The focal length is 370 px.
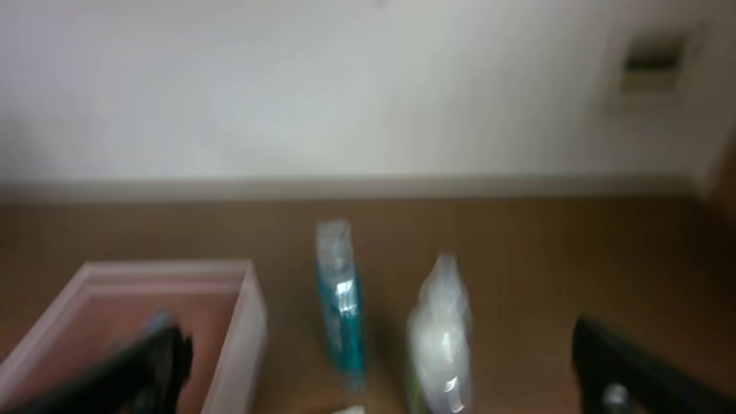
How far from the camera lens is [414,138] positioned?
652 mm

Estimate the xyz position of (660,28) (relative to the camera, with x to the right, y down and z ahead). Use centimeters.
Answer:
(42.6, -25.6, 53.2)

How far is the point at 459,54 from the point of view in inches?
22.34

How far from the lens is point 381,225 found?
0.621m

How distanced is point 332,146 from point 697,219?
2.023 ft

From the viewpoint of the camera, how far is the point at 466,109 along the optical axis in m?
0.618

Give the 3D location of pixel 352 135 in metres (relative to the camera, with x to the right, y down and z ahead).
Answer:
(-0.021, -0.123, 0.654)

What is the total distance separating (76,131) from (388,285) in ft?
2.062

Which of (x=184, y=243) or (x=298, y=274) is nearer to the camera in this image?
(x=298, y=274)

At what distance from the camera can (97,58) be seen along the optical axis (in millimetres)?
593

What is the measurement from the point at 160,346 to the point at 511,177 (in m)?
0.693

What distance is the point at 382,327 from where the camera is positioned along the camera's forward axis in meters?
0.455

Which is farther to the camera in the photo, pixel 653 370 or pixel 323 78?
pixel 323 78

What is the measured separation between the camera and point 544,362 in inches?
16.06

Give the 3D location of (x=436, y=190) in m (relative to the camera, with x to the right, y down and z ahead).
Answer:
(0.135, -0.029, 0.705)

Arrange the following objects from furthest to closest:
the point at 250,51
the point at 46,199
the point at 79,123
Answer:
the point at 46,199
the point at 79,123
the point at 250,51

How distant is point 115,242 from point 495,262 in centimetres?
60.8

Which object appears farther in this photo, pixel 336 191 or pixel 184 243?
pixel 336 191

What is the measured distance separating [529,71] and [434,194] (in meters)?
0.255

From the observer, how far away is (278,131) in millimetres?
655

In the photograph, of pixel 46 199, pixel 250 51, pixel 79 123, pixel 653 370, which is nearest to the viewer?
pixel 653 370

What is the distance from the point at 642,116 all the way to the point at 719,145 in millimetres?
158

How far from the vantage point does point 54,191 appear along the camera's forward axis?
2.472ft
